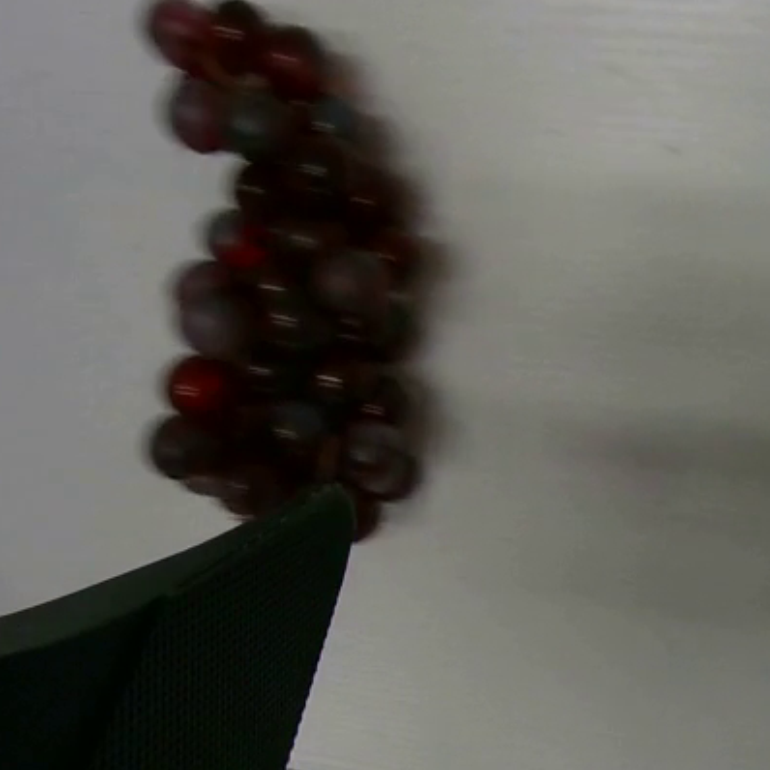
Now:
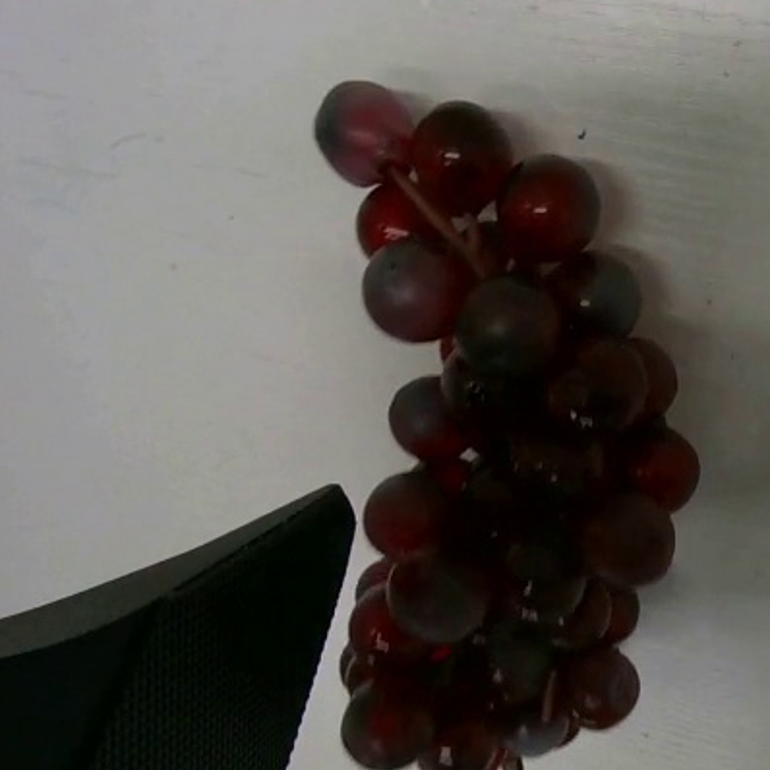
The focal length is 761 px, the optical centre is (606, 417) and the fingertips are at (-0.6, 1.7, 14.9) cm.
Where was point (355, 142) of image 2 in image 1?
[171, 32]
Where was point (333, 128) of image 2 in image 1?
[156, 23]
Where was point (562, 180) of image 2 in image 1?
[299, 41]
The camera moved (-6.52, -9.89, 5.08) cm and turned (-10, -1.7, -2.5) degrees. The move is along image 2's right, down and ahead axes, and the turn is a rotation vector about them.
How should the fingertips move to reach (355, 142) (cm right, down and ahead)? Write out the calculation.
Match in image 1: (171, 32)
Lens distortion: small
Corrected for the turn = (171, 32) rotated by (10, 1.7, 2.5) degrees = (174, -165)
Disparity in y = -165 - 142 = -307 px
Pixels from centre = -165 - 417 = -582 px
Depth = (focal length * move down - pixels from centre * move ahead) / disparity = (761 * (-9.89) - (-582) * 5.08) / (-307) = (-7526.29 - (-2956.56)) / (-307) = -4569.73 / (-307) = 14.9 cm
Right of the camera = (x - centre x) * depth / focal length = (355 - 606) * 14.9 / 761 = -4.9 cm
Down from the camera = (y - centre y) * depth / focal length = (142 - 417) * 14.9 / 761 = -5.4 cm
From the fingertips = (right, down, depth) - fingertips = (-4.9, -5.4, 14.9) - (-0.6, 1.7, 14.9) = (-4.3, -7.1, 0.0) cm
Between the fingers? no
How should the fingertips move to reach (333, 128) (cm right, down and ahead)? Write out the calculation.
Match in image 1: (156, 23)
Lens distortion: small
Corrected for the turn = (156, 23) rotated by (10, 1.7, 2.5) degrees = (157, -177)
Disparity in y = -177 - 128 = -305 px
Pixels from centre = -177 - 417 = -594 px
Depth = (focal length * move down - pixels from centre * move ahead) / disparity = (761 * (-9.89) - (-594) * 5.08) / (-305) = (-7526.29 - (-3017.52)) / (-305) = -4508.77 / (-305) = 14.8 cm
Right of the camera = (x - centre x) * depth / focal length = (333 - 606) * 14.8 / 761 = -5.3 cm
Down from the camera = (y - centre y) * depth / focal length = (128 - 417) * 14.8 / 761 = -5.6 cm
From the fingertips = (right, down, depth) - fingertips = (-5.3, -5.6, 14.8) - (-0.6, 1.7, 14.9) = (-4.7, -7.3, -0.1) cm
Between the fingers? no
